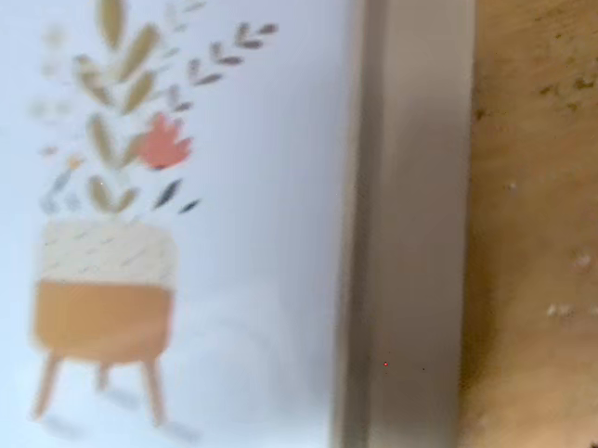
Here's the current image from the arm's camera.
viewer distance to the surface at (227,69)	13.5 centimetres.
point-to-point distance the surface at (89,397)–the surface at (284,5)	8.9 centimetres.
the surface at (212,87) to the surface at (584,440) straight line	10.5 centimetres.
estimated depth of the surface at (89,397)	14.8 centimetres.
